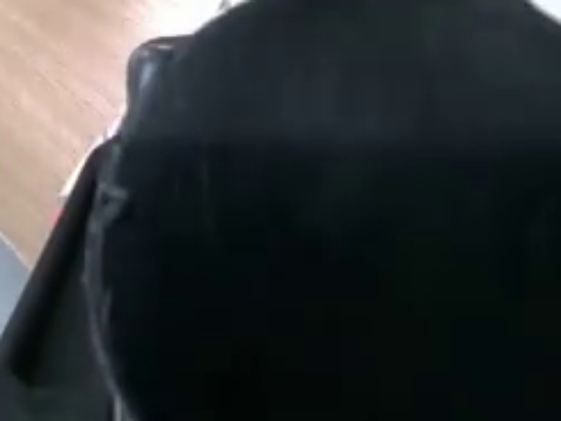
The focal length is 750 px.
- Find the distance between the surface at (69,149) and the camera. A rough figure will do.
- The camera is separated from the surface at (69,149) by 48 cm.
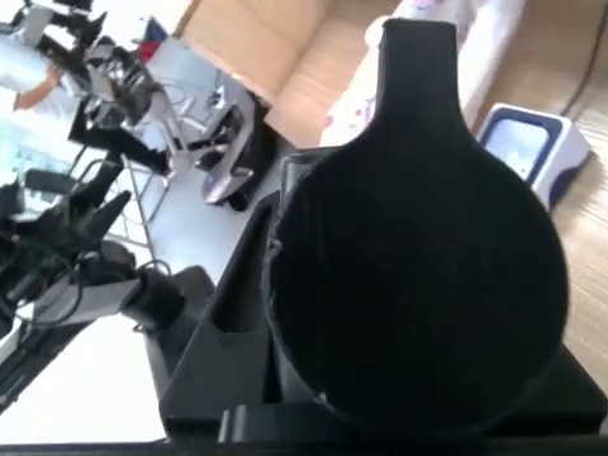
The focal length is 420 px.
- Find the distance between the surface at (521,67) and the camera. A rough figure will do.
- The camera is separated from the surface at (521,67) by 52 cm.
